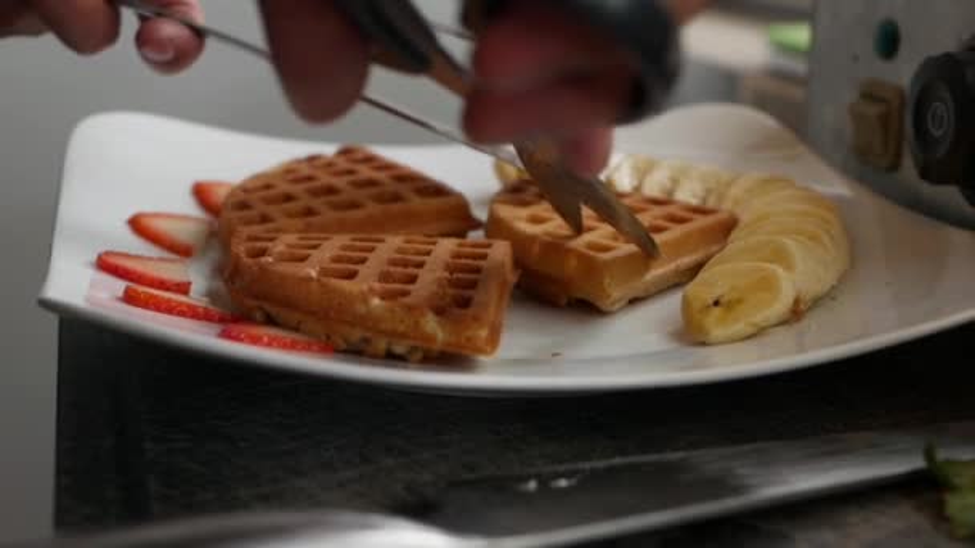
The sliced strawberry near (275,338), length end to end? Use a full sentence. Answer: The longest side of the sliced strawberry near (275,338) is approximately 34 mm.
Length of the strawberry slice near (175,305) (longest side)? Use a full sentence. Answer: Taking its longest dimension, the strawberry slice near (175,305) measures about 35 mm.
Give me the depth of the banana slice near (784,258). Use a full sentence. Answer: The z-distance from the camera to the banana slice near (784,258) is 609 mm.
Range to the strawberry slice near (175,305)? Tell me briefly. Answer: The depth of the strawberry slice near (175,305) is 571 mm.
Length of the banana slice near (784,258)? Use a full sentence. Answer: In the real world, the longest dimension of the banana slice near (784,258) is about 35 mm.
